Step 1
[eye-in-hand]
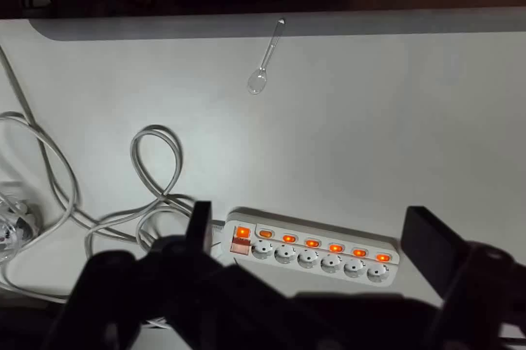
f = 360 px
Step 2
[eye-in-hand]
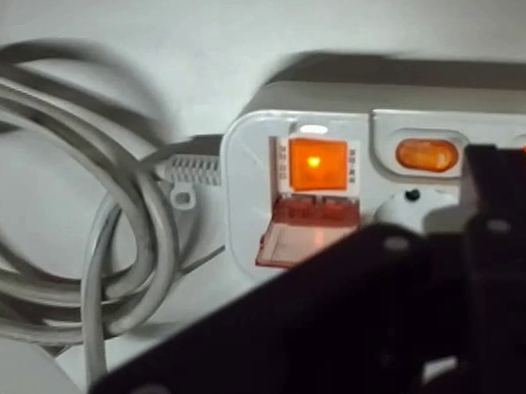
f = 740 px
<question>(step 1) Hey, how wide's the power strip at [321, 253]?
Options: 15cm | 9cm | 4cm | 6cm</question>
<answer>9cm</answer>
